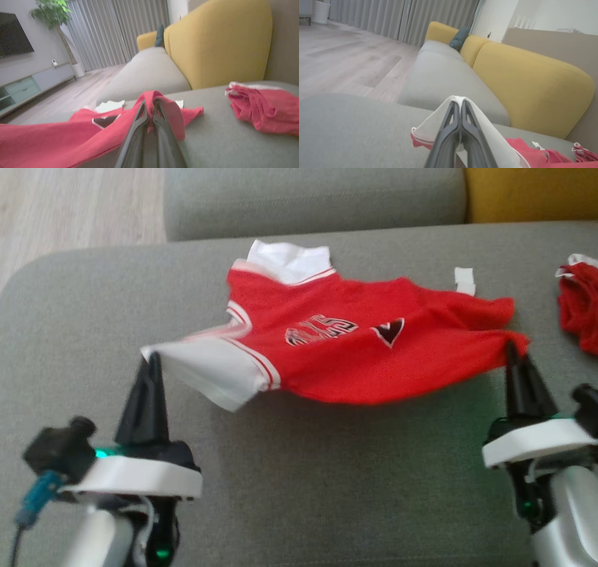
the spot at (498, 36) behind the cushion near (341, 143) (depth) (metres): 1.7
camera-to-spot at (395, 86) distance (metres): 1.4
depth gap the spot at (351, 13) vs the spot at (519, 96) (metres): 2.6
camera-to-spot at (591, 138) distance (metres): 0.6
